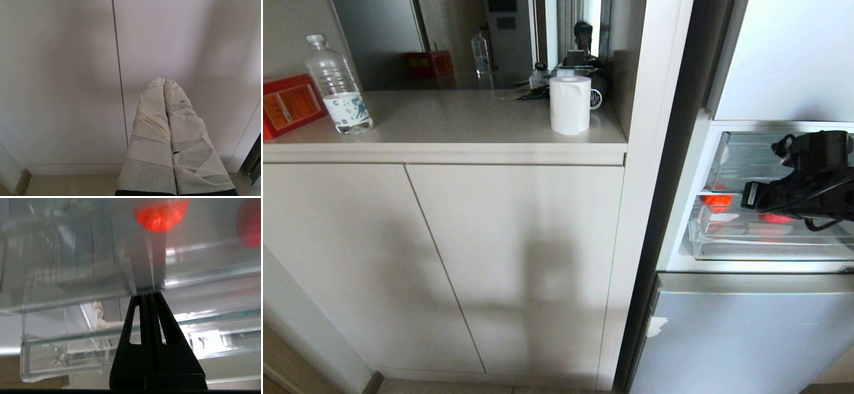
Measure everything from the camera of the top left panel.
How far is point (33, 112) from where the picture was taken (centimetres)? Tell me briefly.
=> Seen from the camera, point (33, 112) lies at a depth of 81.3 centimetres.
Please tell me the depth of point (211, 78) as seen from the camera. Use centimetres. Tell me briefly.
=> From the lens, point (211, 78) is about 69.6 centimetres away.
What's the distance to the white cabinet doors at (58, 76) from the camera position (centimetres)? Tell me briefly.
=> From the viewpoint of this photo, the white cabinet doors at (58, 76) is 70.1 centimetres away.
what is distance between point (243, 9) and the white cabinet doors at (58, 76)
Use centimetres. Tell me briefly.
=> The 3D distance between point (243, 9) and the white cabinet doors at (58, 76) comes to 53.3 centimetres.
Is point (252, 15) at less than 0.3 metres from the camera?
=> no
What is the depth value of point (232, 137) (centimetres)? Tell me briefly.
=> The z-distance from the camera to point (232, 137) is 91.2 centimetres.
